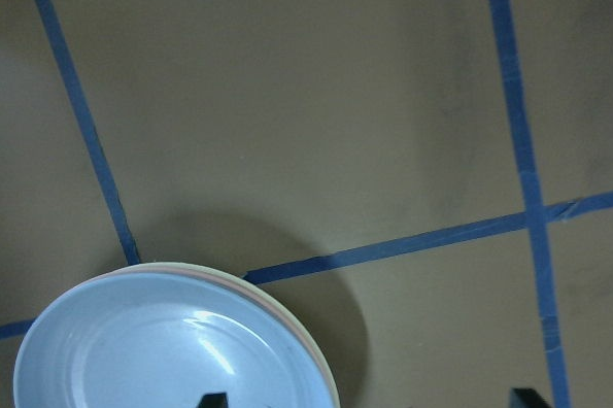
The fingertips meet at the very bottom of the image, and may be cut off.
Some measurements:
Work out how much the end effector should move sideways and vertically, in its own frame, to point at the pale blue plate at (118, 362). Shift 15.5 centimetres left and 4.8 centimetres down.
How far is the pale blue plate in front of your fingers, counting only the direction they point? Roughly 15.7 centimetres ahead of the tips.
